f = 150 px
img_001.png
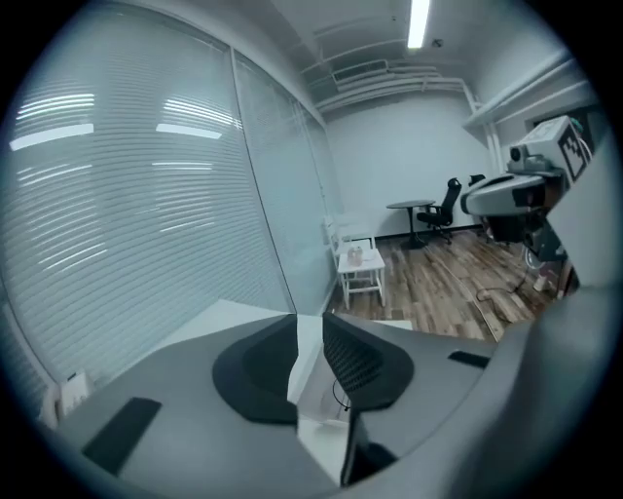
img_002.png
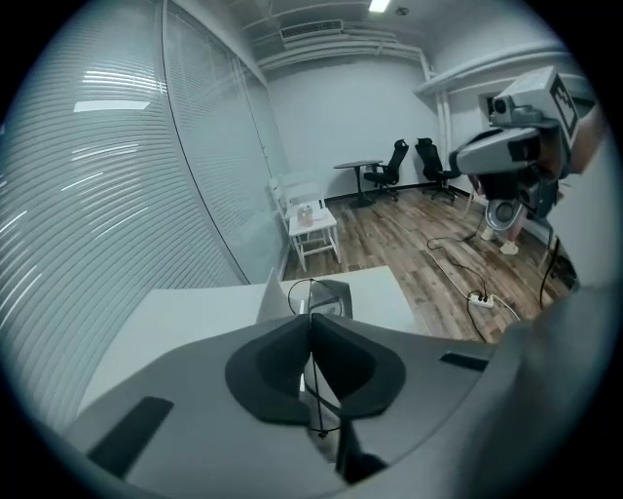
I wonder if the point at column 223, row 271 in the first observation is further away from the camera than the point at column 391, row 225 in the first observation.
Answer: No.
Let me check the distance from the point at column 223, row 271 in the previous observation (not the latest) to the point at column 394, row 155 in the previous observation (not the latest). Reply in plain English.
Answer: Just about 3.09 m.
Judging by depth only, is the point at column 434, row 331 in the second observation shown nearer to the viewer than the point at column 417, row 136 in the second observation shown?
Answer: Yes.
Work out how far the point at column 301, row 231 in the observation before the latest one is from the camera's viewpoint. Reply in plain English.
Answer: Roughly 1.16 m.
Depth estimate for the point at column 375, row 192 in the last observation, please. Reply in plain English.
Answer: Estimated at 2.79 m.
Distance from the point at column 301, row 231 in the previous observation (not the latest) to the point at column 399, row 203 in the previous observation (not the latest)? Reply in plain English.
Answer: Best guess: 2.00 m.
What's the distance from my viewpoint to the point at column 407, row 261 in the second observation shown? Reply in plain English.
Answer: I'd say 1.15 m.
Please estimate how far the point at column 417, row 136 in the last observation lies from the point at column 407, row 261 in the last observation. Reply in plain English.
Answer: I'd say 2.82 m.
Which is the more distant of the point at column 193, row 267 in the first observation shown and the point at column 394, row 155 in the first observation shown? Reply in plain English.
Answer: The point at column 394, row 155 in the first observation shown, I'd say.
